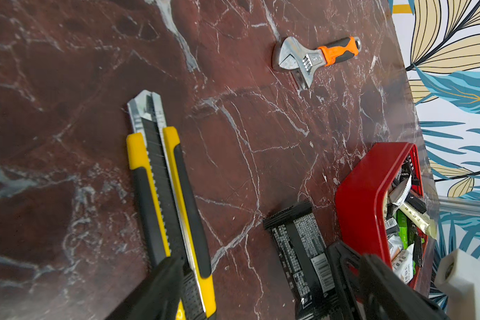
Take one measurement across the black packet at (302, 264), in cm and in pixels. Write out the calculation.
Real size ≈ 3.9 cm
Opposite edges: (284, 271), (326, 257)
Apparent size = √((326 − 284)² + (271 − 257)²) = 44 px
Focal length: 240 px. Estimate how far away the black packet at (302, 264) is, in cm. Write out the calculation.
Distance = focal length × real size ÷ apparent size = 240 × 3.9 ÷ 44 = 21.3 cm
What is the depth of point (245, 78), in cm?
21.1
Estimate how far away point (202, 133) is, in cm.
17.9
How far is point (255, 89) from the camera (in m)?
0.219
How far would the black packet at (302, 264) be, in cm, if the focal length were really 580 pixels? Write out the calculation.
Distance = focal length × real size ÷ apparent size = 580 × 3.9 ÷ 44 = 51.4 cm
